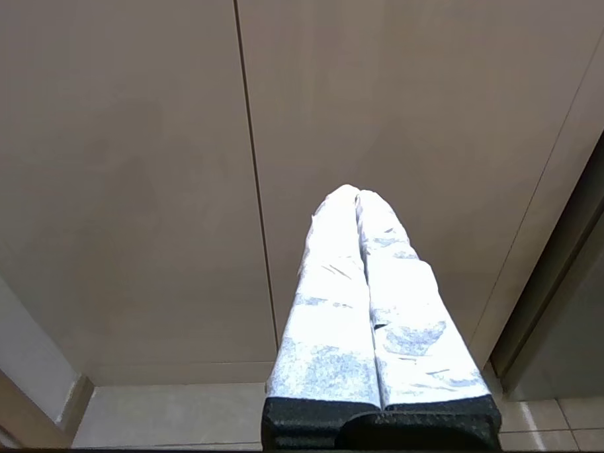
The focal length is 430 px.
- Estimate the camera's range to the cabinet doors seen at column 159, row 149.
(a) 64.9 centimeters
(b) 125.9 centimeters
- (a)
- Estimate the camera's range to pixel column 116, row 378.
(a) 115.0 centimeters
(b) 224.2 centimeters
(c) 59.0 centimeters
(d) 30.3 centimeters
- (a)
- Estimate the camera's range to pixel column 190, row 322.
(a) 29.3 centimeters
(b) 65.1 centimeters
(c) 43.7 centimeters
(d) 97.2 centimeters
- (d)
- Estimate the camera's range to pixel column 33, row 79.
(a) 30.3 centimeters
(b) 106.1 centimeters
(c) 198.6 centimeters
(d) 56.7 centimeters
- (d)
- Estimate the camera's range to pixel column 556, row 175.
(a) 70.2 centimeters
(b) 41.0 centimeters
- (a)
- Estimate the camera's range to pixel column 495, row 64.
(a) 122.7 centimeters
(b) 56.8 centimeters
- (b)
